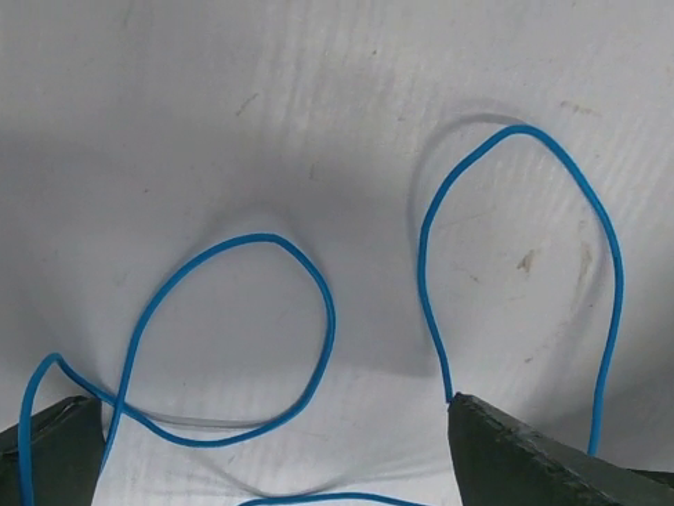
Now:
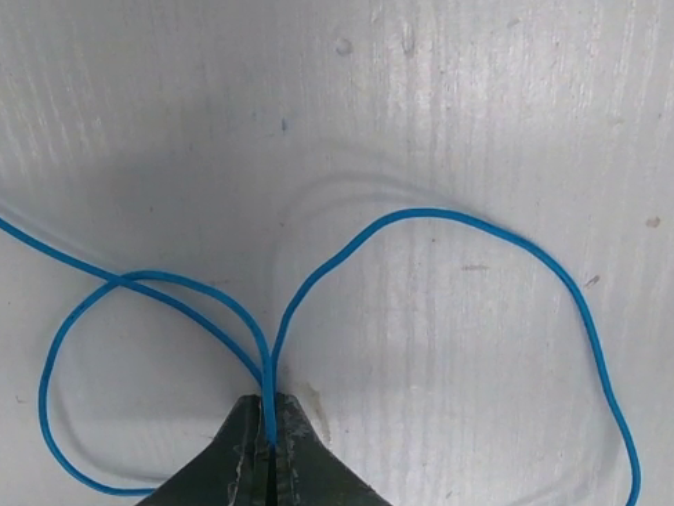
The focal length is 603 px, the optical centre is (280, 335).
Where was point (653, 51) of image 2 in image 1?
out of view
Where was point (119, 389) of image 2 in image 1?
[427, 185]
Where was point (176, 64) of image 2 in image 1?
out of view
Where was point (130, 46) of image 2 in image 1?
out of view
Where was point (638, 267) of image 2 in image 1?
out of view
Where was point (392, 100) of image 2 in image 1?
out of view
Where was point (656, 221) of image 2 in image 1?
out of view
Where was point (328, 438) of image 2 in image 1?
[572, 297]
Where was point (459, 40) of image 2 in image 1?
out of view
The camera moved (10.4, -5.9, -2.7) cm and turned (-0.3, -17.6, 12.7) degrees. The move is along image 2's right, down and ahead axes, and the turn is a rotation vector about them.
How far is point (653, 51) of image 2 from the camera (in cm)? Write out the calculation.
Match in image 1: out of view, so can't triangulate
Depth by eye ≈ 11.0 cm
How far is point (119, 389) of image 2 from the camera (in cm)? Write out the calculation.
Match in image 1: (427, 185)
Lens distortion: small
Corrected for the turn = (427, 185) rotated by (0.3, 17.6, -12.7) degrees = (601, 108)
Shift in x = 601 - 119 = 482 px
Pixels from centre = 601 - 280 = 321 px
Depth = (focal length * move right - pixels from centre * move ahead) / shift = (603 * 10.4 - 321 * (-2.7)) / 482 = (6271.2 - (-866.7)) / 482 = 7137.9 / 482 = 14.8 cm
